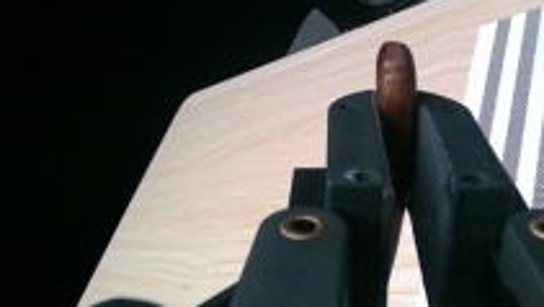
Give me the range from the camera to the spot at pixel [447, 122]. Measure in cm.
It's about 8.9 centimetres away.
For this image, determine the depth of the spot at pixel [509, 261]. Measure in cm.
6.7 centimetres.
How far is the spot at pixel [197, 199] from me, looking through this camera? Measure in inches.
I'd estimate 23.4 inches.
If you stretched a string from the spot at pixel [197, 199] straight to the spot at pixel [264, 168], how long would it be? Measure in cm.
Approximately 10.7 centimetres.
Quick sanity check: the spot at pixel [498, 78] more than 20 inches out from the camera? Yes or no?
no
